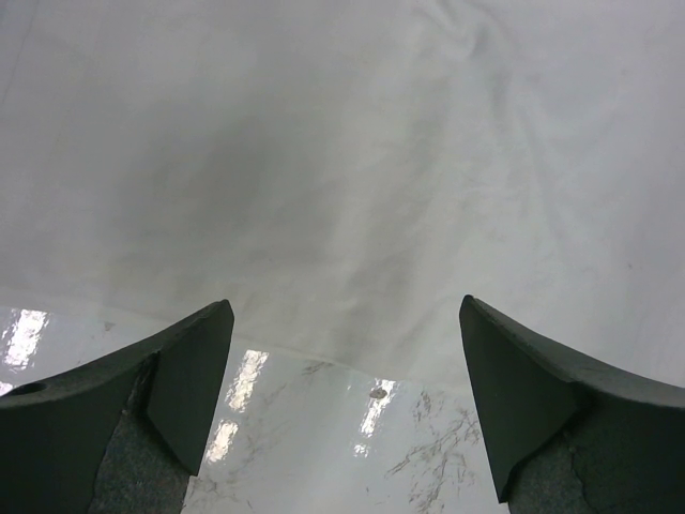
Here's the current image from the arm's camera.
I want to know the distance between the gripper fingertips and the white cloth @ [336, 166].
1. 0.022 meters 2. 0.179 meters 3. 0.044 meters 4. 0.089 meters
4. 0.089 meters
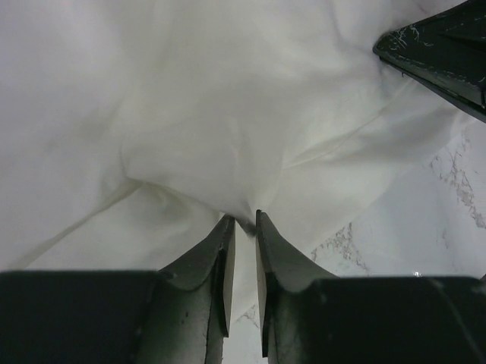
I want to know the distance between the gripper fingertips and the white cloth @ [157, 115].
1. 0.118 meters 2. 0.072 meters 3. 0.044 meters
2. 0.072 meters
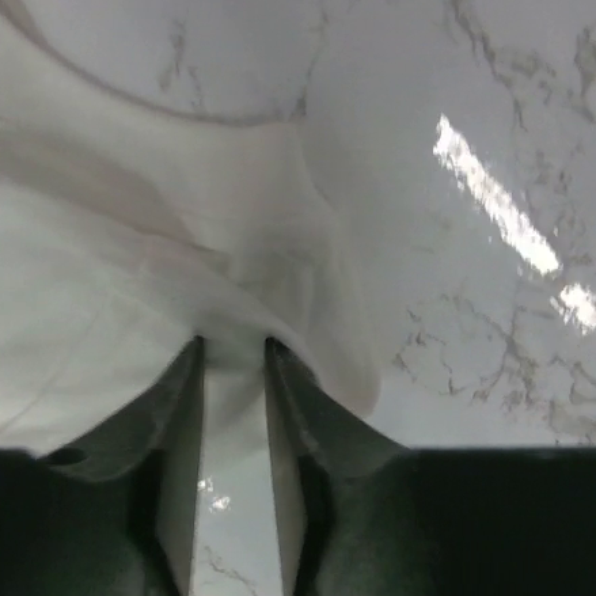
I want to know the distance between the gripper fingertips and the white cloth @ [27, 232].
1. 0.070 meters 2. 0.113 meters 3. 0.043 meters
1. 0.070 meters
